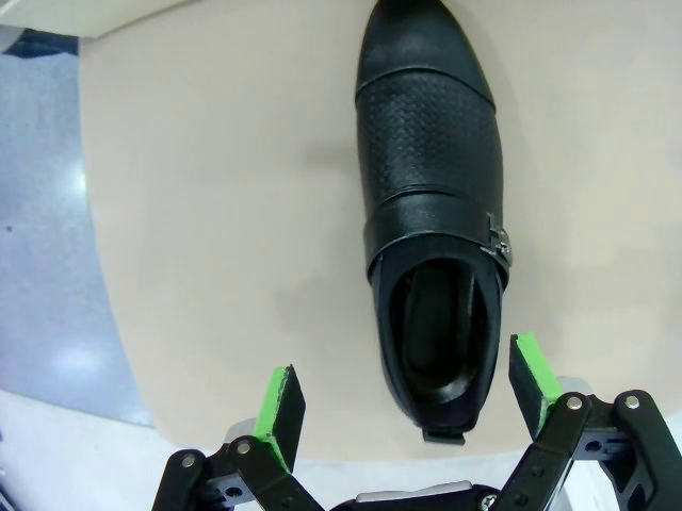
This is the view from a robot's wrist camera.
Query: How much greater is the camera distance to point (46, 373) than to point (611, 341)?
Result: Around 1386 mm.
Query: How much greater is the camera distance to point (45, 221) than to point (423, 260)?
Result: Around 1196 mm.
Query: How much greater is the camera distance to point (337, 446) than to point (291, 155)?
Result: Around 71 mm.
